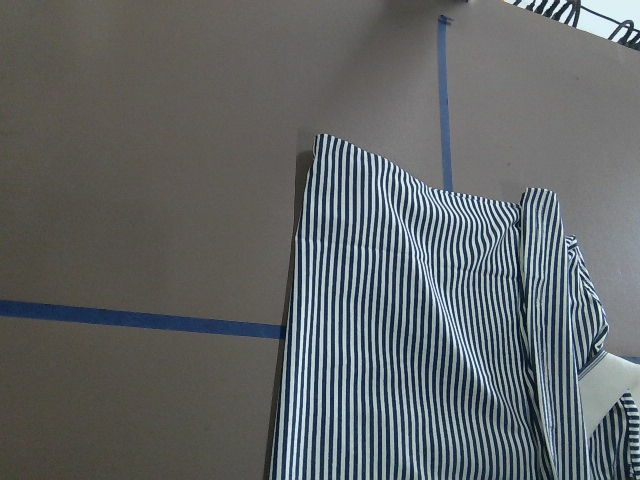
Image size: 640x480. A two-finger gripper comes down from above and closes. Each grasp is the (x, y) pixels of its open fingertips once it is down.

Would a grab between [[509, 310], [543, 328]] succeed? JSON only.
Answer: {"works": true}

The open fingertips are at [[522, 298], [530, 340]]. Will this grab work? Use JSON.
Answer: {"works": false, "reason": "slips"}

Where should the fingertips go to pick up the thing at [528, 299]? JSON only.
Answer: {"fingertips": [[493, 307], [551, 319]]}

